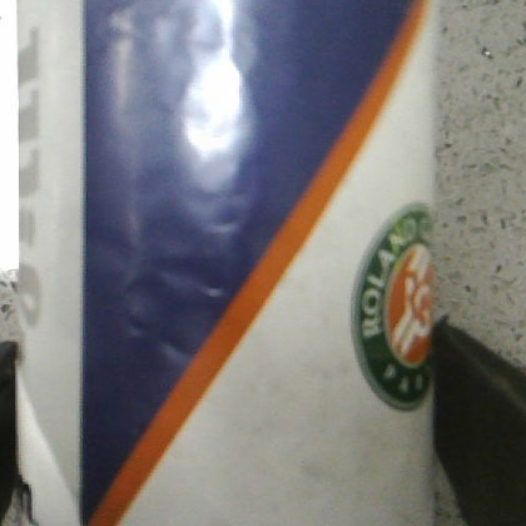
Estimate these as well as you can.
Operator: What movement along the gripper's own three axes takes its tips to the can at (x=226, y=80)?
Robot: Left 0.001 metres; up 0.060 metres; back 0.023 metres.
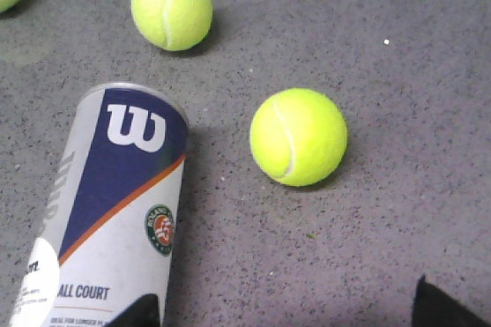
Operator: What movement along the gripper's own three axes takes its tips to the tennis ball at (x=298, y=127)?
Robot: Right 0.010 metres; up 0.021 metres; forward 0.165 metres.
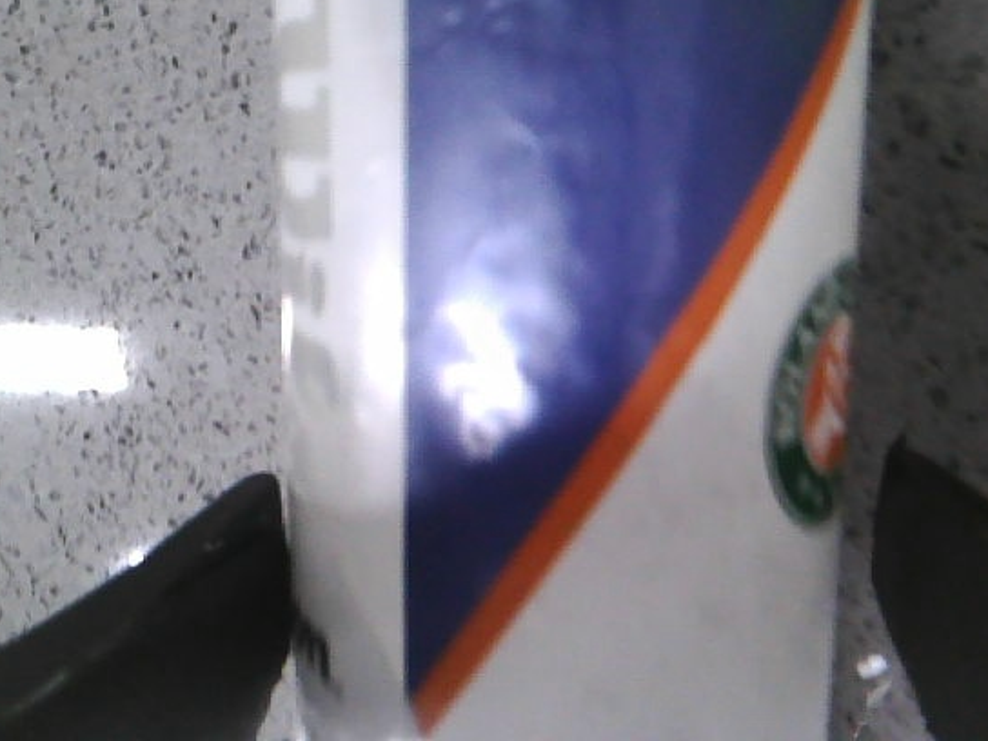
Operator: What movement along the gripper's own three axes takes its tips to the can at (x=574, y=88)?
Robot: Left 0.001 metres; up 0.060 metres; back 0.024 metres.
